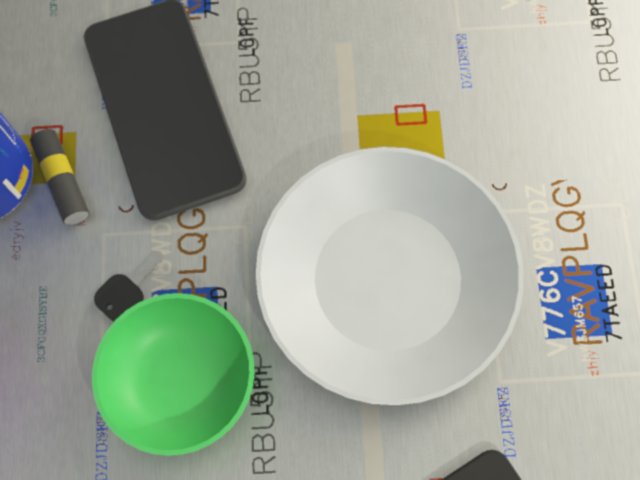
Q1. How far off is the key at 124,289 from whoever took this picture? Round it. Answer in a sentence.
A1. The image puts the key at 124,289 at a depth of 59 centimetres.

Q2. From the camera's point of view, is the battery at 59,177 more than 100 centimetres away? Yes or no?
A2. no

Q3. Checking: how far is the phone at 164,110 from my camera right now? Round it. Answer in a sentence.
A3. The phone at 164,110 lies at roughly 63 centimetres from the camera.

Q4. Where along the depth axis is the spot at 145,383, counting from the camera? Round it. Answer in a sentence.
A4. The camera's distance to the spot at 145,383 comes out to 57 centimetres.

